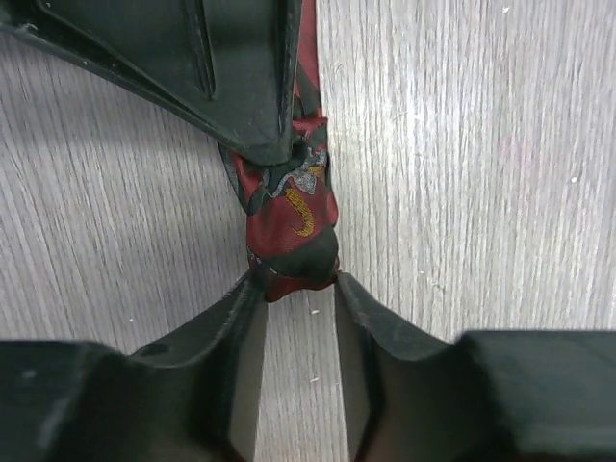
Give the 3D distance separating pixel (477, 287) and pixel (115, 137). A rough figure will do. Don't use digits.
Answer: One hundred sixty-two millimetres
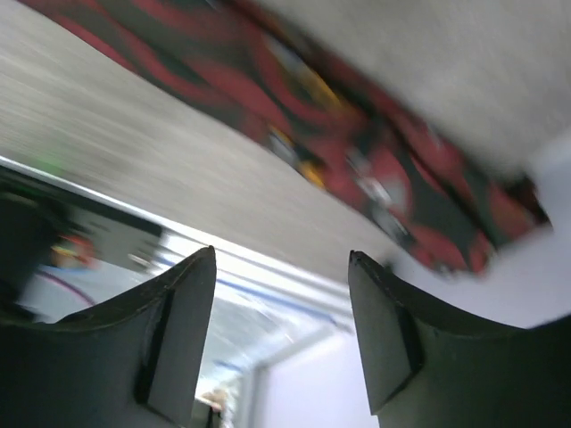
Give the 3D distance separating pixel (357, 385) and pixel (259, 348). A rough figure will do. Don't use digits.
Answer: One hundred fifty millimetres
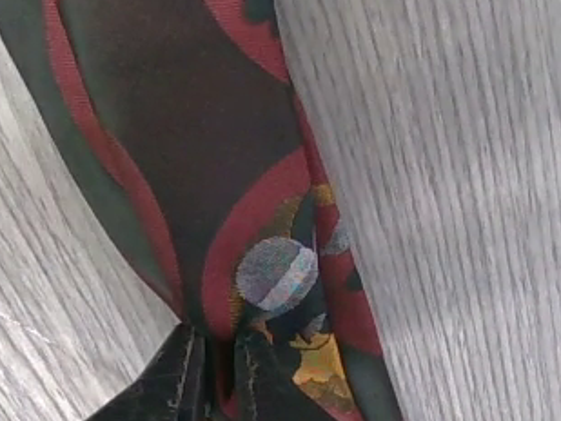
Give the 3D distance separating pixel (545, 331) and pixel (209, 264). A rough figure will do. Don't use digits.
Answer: Eighty-one millimetres
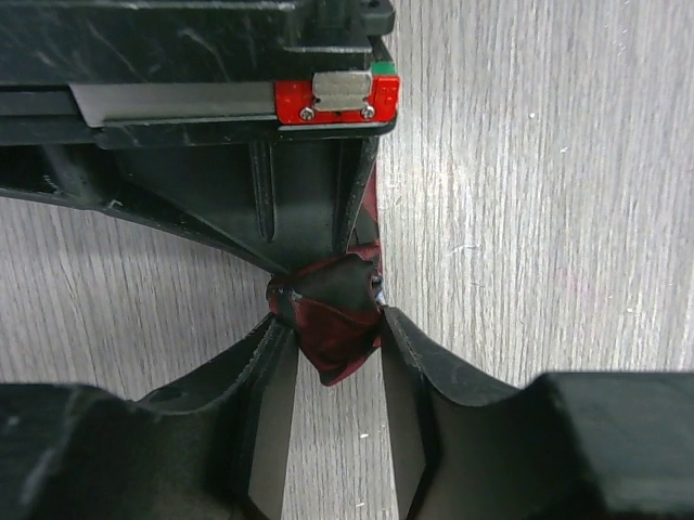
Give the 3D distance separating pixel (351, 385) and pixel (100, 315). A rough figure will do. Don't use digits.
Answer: One hundred millimetres
